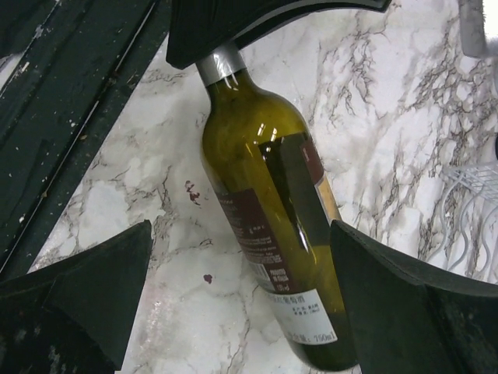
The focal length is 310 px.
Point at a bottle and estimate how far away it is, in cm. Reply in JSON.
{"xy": [261, 163], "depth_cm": 17.7}
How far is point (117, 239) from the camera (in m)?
0.119
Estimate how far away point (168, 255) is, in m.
0.280
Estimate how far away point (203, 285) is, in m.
0.289
